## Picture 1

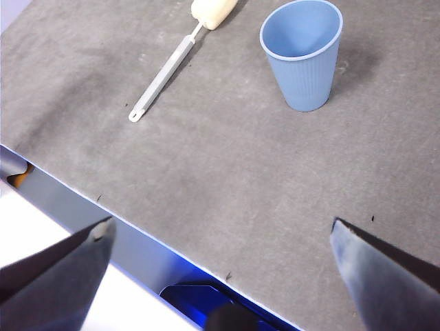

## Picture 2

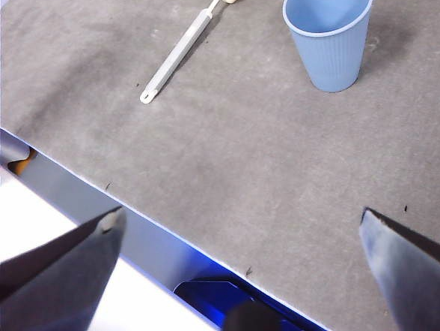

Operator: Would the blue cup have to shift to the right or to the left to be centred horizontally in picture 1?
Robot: Left
